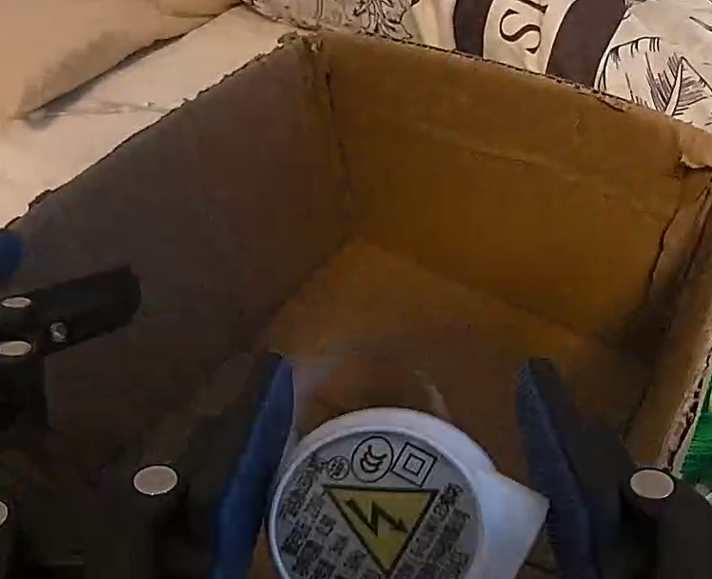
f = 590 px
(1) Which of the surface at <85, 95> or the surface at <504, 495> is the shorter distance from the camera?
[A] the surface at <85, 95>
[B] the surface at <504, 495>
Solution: [B] the surface at <504, 495>
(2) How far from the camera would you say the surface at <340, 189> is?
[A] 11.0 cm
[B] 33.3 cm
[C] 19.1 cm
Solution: [B] 33.3 cm
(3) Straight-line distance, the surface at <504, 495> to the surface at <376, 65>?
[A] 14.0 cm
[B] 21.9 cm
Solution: [B] 21.9 cm
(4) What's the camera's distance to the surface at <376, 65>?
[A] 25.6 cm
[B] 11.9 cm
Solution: [A] 25.6 cm
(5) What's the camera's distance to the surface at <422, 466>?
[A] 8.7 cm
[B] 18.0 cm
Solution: [A] 8.7 cm
